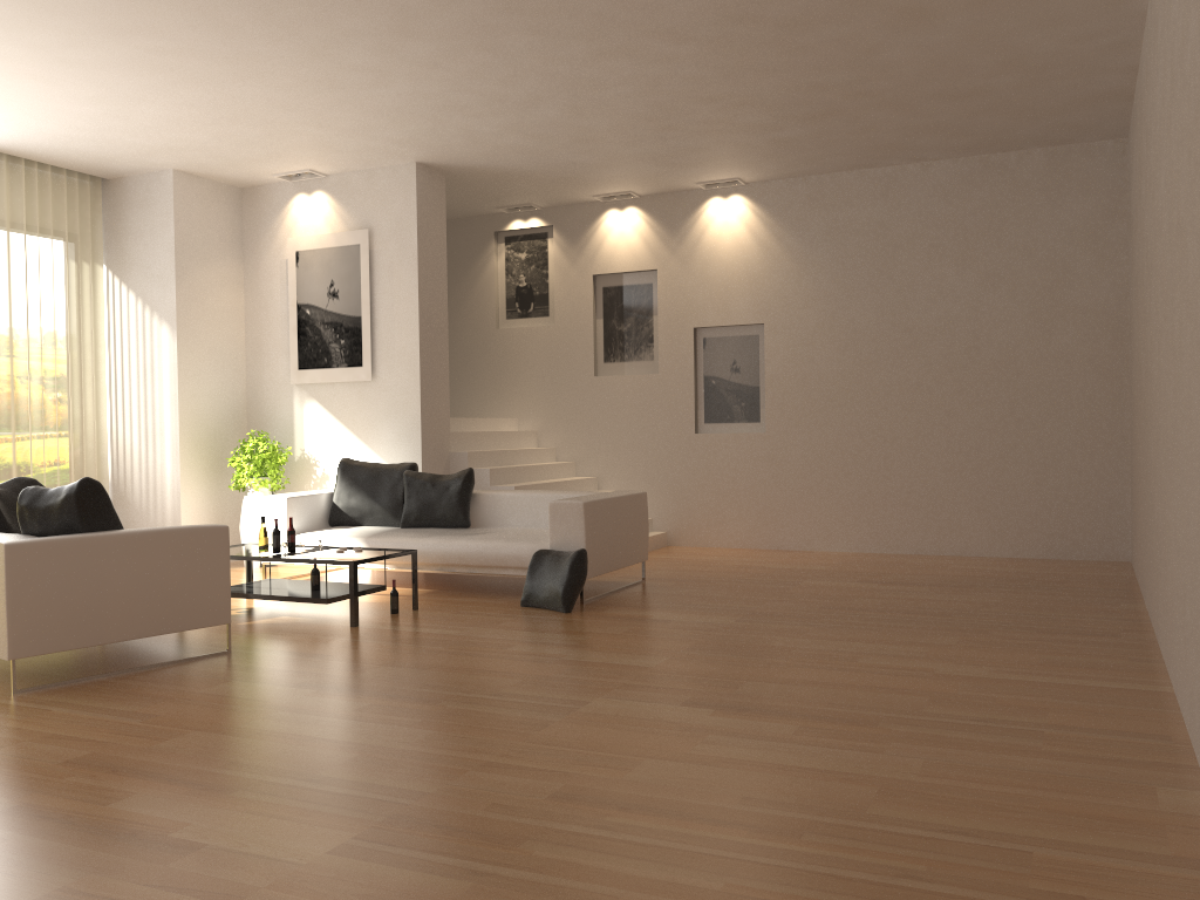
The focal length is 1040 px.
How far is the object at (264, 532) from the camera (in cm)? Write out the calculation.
Endpoints: (263, 516), (263, 553)
True size: about 25.9 cm
Size in the image = 553 - 516 = 37 px
Distance = focal length * true size / size in the image = 1040 * 25.9 / 37 = 728.0 cm
